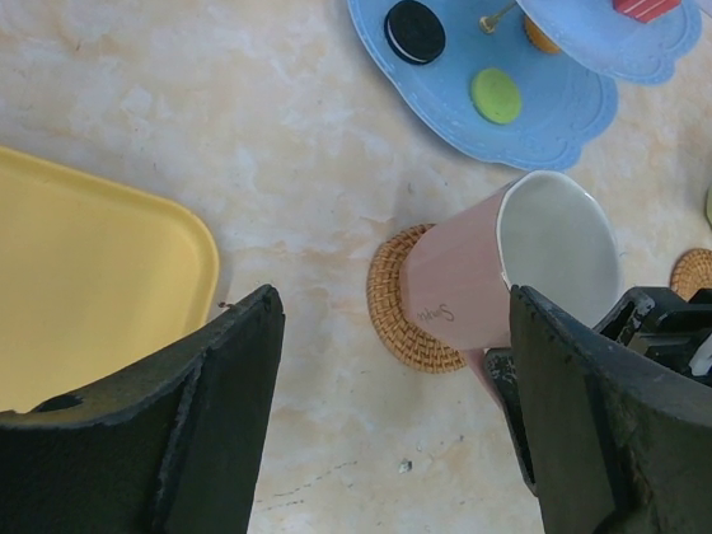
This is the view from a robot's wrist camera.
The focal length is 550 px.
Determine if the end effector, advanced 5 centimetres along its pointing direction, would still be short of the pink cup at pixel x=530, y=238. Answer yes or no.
Yes.

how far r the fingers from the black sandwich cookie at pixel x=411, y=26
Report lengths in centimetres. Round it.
29

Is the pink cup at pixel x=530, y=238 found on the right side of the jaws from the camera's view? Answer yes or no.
Yes.

